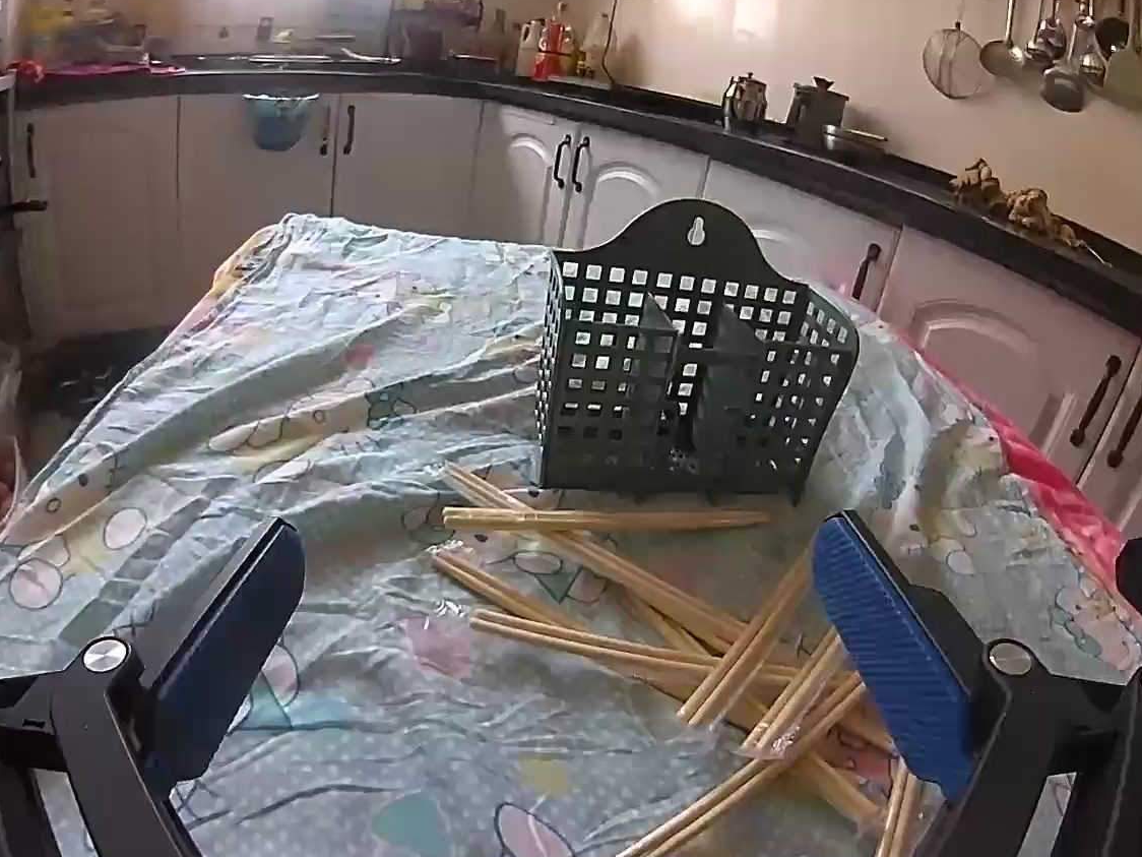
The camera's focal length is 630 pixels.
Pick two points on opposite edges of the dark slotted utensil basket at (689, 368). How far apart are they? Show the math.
Physical span ~ 17.5 cm
Edges: (690, 490), (708, 202)
Span in pixels = sqrt((708 - 690)**2 + (490 - 202)**2) = 289 px
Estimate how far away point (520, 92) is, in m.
1.446
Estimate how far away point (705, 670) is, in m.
0.236
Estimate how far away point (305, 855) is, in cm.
14.7
